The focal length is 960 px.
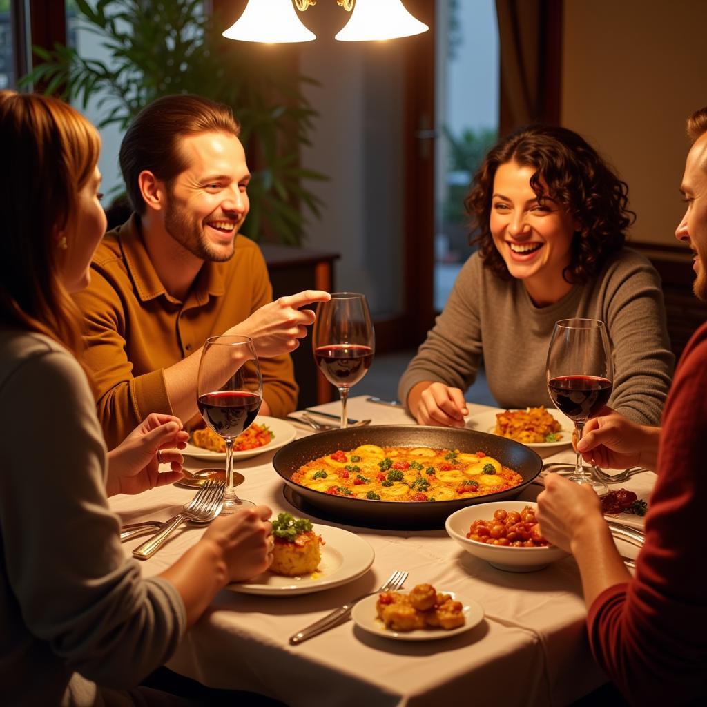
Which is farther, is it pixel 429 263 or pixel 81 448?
pixel 429 263

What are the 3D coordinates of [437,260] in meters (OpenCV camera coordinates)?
(0.61, -0.68, 7.03)

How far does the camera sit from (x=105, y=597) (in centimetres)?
113

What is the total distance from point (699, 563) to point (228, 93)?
12.9 ft

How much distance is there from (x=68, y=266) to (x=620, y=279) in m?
1.60

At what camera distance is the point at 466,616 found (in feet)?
4.04

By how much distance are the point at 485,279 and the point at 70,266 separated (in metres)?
1.66

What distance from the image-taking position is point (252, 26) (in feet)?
6.87

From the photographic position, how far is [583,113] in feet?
17.7

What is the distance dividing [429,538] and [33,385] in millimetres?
705

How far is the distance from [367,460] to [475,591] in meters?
0.53

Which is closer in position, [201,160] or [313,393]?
[201,160]

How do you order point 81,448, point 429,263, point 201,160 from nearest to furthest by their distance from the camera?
point 81,448 < point 201,160 < point 429,263

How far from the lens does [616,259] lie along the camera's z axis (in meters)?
2.51

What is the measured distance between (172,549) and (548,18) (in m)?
4.81

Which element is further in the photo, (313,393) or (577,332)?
(313,393)

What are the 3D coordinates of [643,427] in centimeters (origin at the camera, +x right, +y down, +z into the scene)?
(51, 13, 171)

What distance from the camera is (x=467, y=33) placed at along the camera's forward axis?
653cm

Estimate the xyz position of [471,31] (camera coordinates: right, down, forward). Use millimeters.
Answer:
(801, -2180, 6508)

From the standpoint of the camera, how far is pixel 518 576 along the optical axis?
140cm

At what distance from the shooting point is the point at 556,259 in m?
2.54

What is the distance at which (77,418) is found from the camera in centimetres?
113

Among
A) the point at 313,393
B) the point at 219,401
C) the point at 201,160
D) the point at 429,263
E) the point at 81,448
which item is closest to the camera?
the point at 81,448
